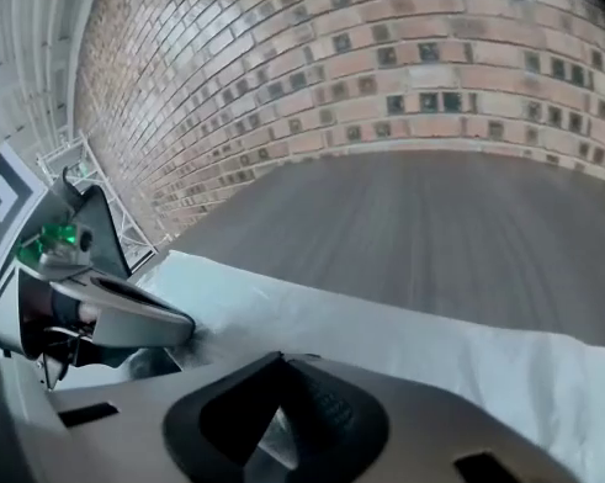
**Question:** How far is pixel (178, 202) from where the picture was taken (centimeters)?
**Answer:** 109.7 cm.

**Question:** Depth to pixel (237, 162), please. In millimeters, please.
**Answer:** 703 mm.

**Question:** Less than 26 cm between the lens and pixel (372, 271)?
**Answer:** Yes.

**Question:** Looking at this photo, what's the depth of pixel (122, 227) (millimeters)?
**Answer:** 1809 mm.

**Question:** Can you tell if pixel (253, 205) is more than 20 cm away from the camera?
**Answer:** Yes.

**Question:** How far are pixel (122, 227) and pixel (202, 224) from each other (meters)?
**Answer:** 2.608 m.

